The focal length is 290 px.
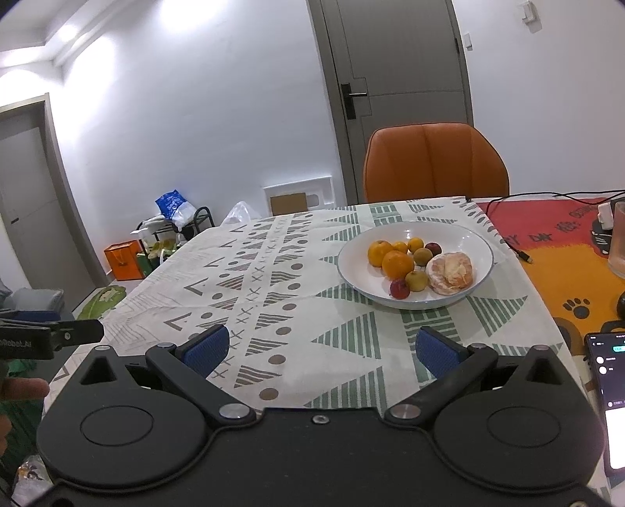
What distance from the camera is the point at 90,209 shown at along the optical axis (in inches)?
83.49

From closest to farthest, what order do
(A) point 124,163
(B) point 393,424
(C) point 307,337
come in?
(B) point 393,424 → (C) point 307,337 → (A) point 124,163

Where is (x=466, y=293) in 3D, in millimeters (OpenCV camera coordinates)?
(152, 38, 277)

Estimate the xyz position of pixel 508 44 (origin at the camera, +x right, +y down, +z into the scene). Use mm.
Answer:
(823, -937, 811)

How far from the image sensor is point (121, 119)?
1.724m

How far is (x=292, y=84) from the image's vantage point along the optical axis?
5.147 ft

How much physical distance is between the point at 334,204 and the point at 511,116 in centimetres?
121.1

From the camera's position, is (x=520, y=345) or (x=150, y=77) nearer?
(x=520, y=345)

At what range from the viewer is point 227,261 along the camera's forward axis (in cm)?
52.7

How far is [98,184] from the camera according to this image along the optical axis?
79.25 inches

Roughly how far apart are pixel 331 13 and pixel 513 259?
5.877 feet

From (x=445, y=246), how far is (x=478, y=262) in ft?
0.247

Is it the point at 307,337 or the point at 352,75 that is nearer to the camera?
the point at 307,337

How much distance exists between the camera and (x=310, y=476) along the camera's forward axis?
3.9 cm

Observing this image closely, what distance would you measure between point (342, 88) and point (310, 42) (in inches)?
14.59

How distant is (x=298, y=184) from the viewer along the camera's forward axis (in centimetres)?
184.4

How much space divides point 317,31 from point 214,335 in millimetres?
1893

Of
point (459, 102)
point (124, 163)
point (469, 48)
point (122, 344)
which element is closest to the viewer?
point (122, 344)

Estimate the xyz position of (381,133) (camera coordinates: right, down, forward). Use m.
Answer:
(0.187, -0.384, 0.834)

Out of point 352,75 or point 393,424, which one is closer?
point 393,424

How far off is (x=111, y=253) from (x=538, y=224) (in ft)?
9.546

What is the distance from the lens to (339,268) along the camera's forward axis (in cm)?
36.7

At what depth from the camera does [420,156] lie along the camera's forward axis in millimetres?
840
